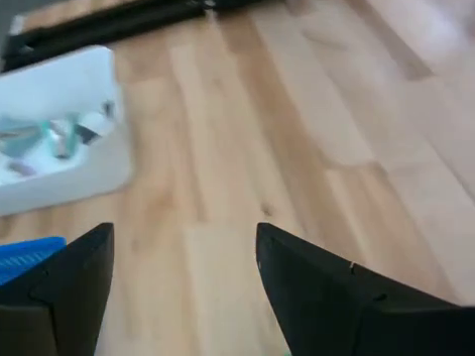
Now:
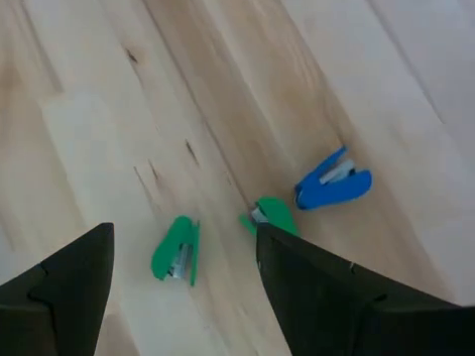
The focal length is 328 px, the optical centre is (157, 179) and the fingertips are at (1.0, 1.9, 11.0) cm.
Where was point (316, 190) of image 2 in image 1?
out of view
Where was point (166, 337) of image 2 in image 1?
out of view
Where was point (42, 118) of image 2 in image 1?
[184, 238]
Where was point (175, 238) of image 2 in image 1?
out of view
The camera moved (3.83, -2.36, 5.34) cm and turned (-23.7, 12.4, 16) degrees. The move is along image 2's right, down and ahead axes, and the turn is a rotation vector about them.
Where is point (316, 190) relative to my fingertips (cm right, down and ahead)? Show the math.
Same point in image 1: out of view, so can't triangulate
Depth ≈ 17.9 cm
Right of the camera = (x - centre x) × depth / focal length = (316 - 157) × 17.9 / 328 = 8.7 cm
Down from the camera = (y - centre y) × depth / focal length = (190 - 179) × 17.9 / 328 = 0.6 cm
Offset = (right, down, depth) - fingertips = (8.7, 0.6, 17.9) - (1.0, 1.9, 11.0) = (7.7, -1.3, 6.9) cm
Between the fingers? no
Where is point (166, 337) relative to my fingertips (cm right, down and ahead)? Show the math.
Same point in image 1: out of view, so can't triangulate
Depth ≈ 19.8 cm
Right of the camera = (x - centre x) × depth / focal length = (166 - 157) × 19.8 / 328 = 0.5 cm
Down from the camera = (y - centre y) × depth / focal length = (337 - 179) × 19.8 / 328 = 9.5 cm
Offset = (right, down, depth) - fingertips = (0.5, 9.5, 19.8) - (1.0, 1.9, 11.0) = (-0.5, 7.6, 8.8) cm
Between the fingers? no
